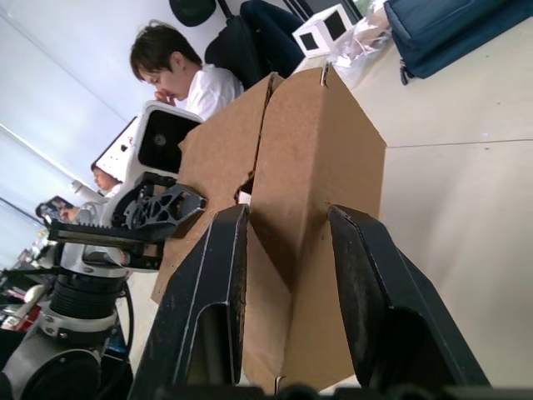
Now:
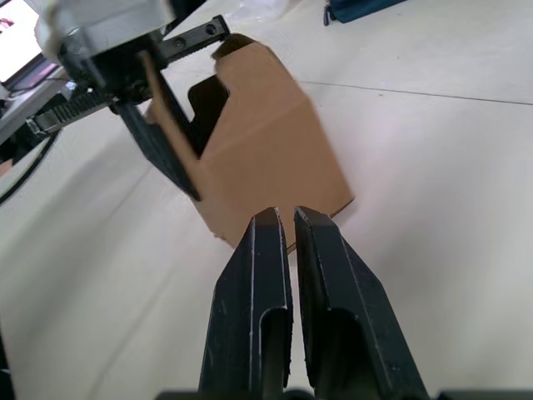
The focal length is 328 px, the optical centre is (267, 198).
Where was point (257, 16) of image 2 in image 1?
hidden
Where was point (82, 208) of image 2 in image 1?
hidden
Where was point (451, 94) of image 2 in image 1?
out of view
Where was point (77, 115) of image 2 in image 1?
moved
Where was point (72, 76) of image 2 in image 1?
moved
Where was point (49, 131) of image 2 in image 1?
moved
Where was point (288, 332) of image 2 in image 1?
on the gripper
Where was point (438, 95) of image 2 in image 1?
out of view
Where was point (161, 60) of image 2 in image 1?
moved
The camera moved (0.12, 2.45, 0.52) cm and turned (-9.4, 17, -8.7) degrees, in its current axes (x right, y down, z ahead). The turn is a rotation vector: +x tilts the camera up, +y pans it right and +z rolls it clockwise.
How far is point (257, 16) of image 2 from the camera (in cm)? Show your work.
Match in image 1: hidden, so can't triangulate
Depth by eye ≈ 46.7 cm
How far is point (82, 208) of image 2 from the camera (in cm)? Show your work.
Match in image 1: hidden, so can't triangulate
Depth by eye ≈ 37.8 cm
